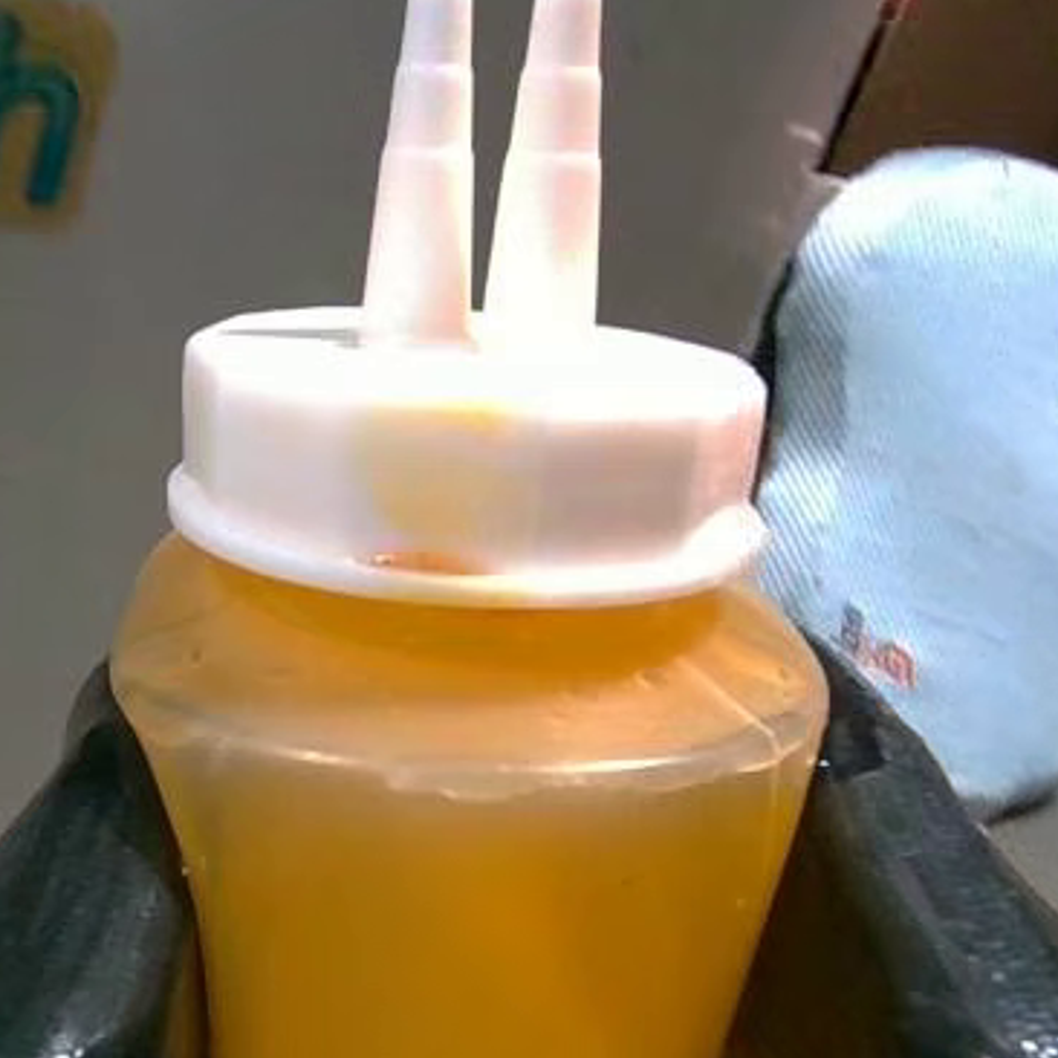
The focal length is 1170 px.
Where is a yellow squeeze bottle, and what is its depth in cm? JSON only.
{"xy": [478, 729], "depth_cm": 6.0}
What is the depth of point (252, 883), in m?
0.06
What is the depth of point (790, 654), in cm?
7.3
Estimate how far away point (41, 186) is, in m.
0.25
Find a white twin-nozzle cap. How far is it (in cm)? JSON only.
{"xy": [524, 455], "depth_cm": 5.9}
